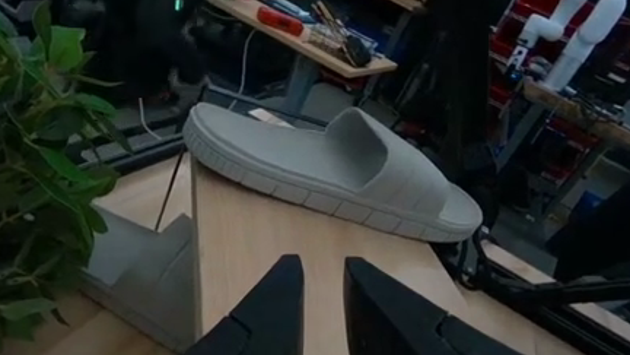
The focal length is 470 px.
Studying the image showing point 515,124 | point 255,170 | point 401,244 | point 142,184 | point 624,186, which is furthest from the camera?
point 515,124

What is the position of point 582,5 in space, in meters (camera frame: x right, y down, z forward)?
(1.110, -0.714, 2.075)

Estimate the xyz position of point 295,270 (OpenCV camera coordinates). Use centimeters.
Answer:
(-0.4, 1.9, 9.5)

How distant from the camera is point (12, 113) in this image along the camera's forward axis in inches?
9.67

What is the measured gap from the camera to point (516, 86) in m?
2.258

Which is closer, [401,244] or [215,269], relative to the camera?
[215,269]

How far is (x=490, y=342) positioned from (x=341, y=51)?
2142 millimetres

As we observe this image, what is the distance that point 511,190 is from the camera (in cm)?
305.0

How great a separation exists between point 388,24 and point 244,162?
13.697 ft

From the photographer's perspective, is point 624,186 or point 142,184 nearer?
point 142,184

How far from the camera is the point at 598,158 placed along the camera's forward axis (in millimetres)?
3416

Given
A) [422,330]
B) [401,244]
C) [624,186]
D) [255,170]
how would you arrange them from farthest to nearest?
[624,186] > [401,244] > [255,170] > [422,330]

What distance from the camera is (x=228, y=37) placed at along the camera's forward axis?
8.425ft

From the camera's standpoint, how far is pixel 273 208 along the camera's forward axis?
34.6 cm

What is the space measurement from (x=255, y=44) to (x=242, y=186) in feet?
7.249

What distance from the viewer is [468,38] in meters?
0.559

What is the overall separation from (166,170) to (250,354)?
57.7cm

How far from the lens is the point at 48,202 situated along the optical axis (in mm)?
291

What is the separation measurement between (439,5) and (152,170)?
0.393 metres

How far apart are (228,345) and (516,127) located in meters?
2.385

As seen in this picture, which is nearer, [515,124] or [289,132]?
[289,132]

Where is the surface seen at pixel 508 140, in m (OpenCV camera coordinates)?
(0.897, -0.167, 2.280)

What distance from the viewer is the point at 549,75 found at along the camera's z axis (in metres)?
2.149
